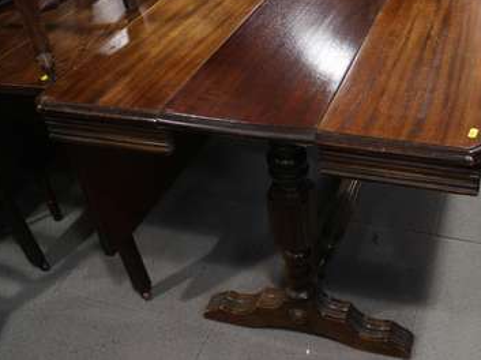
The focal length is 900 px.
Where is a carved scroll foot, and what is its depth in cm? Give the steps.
Location: (311, 318)
Edges: (210, 302), (412, 340)
Apparent span = √((412 - 210)² + (340 - 302)²) = 206 px
True span ≈ 57.4 cm
Depth = focal length × true span / apparent span = 900 × 57.4 / 206 = 250.8 cm
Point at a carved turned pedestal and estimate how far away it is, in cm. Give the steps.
Location: (305, 269)
Edges: (270, 146), (330, 337)
Apparent span = √((330 - 270)² + (337 - 146)²) = 200 px
True span ≈ 55.5 cm
Depth = focal length × true span / apparent span = 900 × 55.5 / 200 = 249.8 cm
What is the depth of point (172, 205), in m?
3.09
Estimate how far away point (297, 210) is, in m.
2.29
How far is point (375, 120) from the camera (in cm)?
196.5
